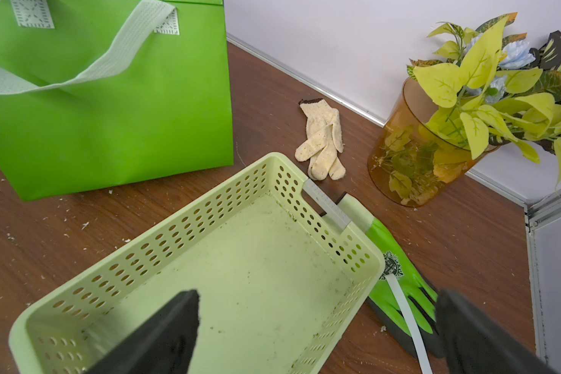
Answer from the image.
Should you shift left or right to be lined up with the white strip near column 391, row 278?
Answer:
Confirmed: right.
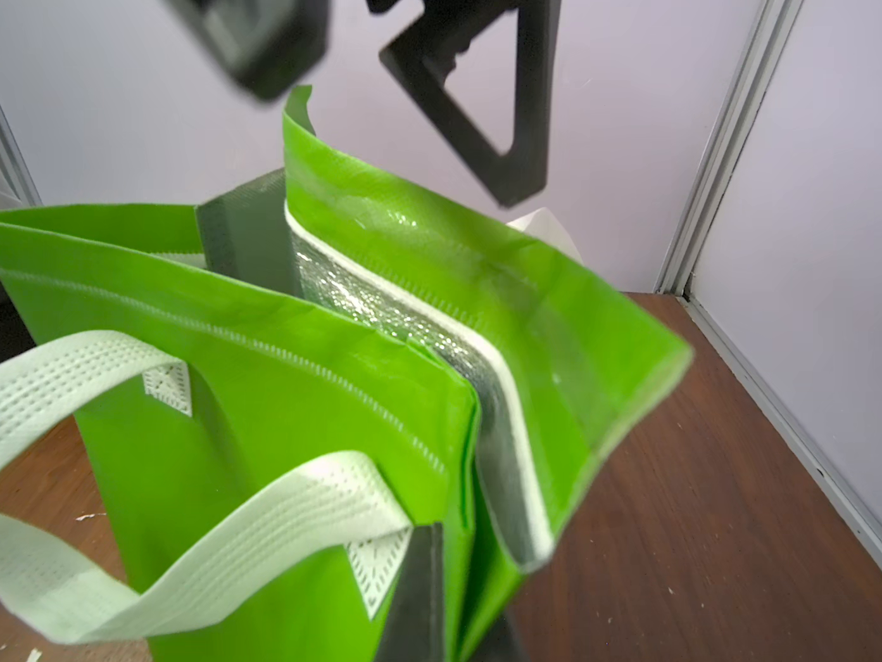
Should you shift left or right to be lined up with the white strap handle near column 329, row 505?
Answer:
Confirmed: left.
